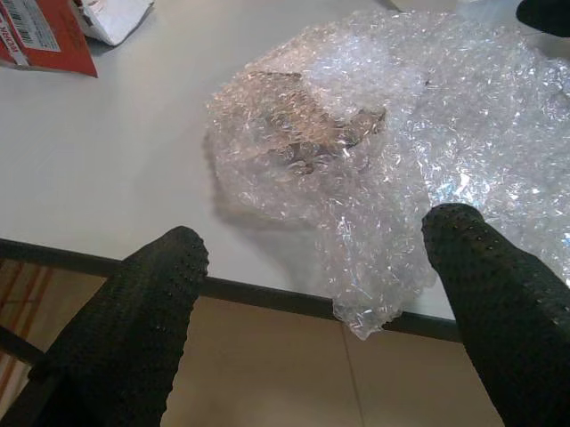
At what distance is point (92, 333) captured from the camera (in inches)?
2.40

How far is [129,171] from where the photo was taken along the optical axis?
163mm

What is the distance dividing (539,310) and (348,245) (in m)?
0.059

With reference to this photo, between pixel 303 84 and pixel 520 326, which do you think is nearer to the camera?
pixel 520 326

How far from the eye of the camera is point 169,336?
76mm

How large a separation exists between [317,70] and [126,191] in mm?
97

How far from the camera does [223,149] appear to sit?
0.510 feet

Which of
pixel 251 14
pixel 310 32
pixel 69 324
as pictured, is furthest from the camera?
pixel 251 14

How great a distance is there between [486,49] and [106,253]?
192 mm

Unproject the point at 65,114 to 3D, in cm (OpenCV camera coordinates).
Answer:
(-11.5, -5.2, 18.8)

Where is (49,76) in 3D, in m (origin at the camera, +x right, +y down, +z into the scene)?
(-0.137, -0.080, 0.209)

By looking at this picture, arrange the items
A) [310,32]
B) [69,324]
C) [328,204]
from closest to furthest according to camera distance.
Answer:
[69,324]
[328,204]
[310,32]

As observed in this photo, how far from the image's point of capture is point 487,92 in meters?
0.152

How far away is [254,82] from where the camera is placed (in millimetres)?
154

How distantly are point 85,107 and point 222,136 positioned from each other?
0.291 feet

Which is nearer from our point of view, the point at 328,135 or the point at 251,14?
the point at 328,135

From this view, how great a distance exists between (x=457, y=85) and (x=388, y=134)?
4.7cm

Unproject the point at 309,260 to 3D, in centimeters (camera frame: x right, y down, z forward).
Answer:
(0.9, 1.7, 13.4)

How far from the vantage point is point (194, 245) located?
0.302 ft

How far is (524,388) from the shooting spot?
0.063 metres

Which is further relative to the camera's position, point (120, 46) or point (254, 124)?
point (120, 46)

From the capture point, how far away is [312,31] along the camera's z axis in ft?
0.570

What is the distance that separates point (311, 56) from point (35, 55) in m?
0.162
